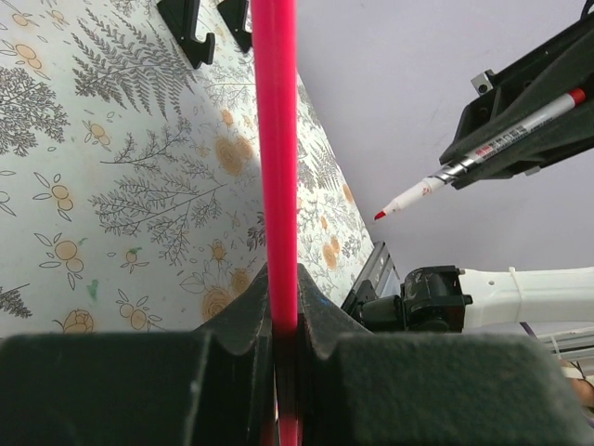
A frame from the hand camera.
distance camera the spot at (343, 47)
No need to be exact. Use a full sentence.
The camera sees the spot at (343, 47) at a depth of 0.71 metres.
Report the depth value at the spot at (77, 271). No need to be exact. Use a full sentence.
As far as I can tell, the spot at (77, 271) is 0.21 metres from the camera.
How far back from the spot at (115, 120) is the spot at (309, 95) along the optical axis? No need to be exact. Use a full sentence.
In this image, the spot at (309, 95) is behind the spot at (115, 120) by roughly 0.49 metres.
